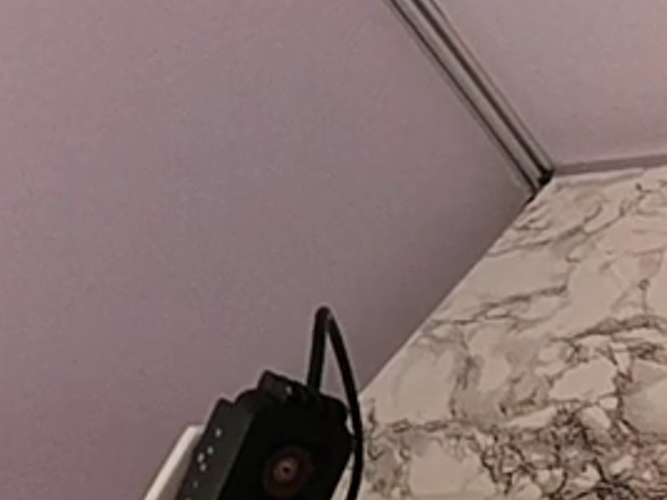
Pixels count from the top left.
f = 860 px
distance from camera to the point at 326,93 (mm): 874
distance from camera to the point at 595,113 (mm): 821
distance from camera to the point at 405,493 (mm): 603
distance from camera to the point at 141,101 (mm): 798
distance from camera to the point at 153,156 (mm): 802
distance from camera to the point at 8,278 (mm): 745
